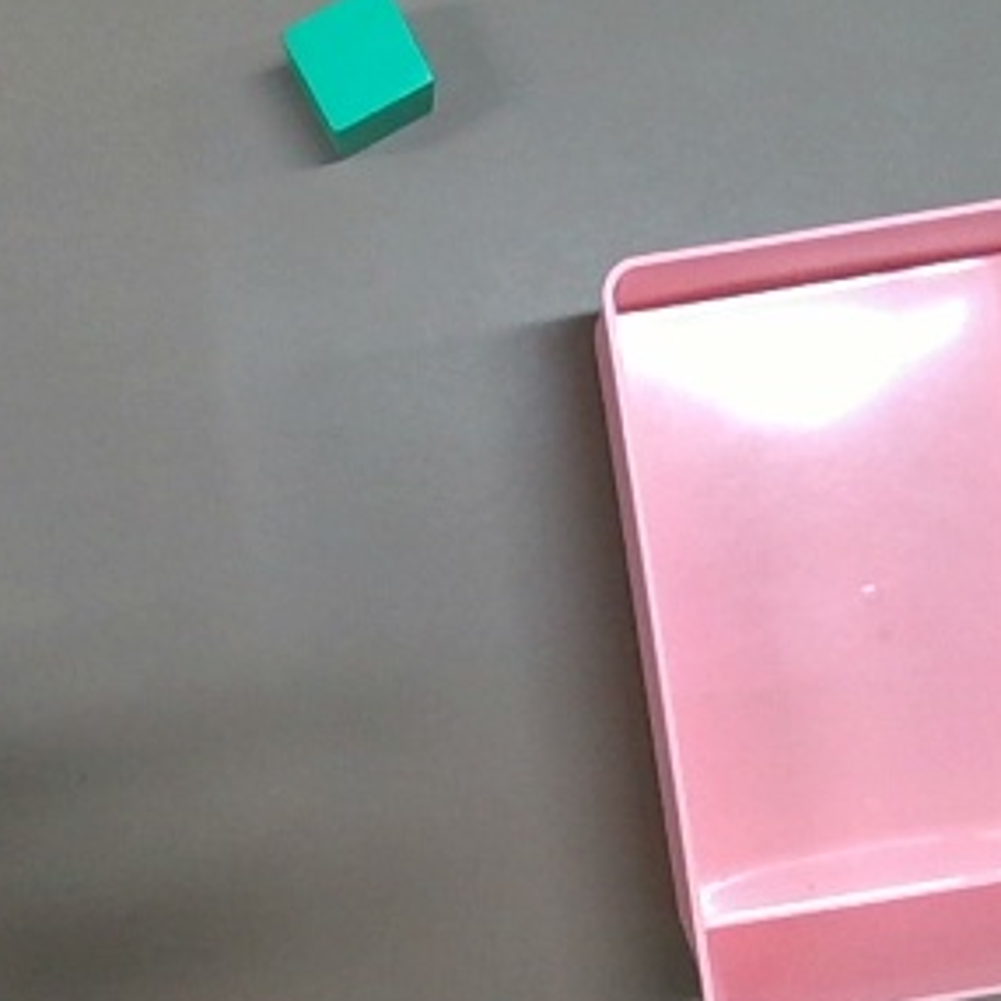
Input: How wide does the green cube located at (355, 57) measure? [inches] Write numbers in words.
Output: Two inches.
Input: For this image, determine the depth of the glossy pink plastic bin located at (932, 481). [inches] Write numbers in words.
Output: Twenty-five inches.
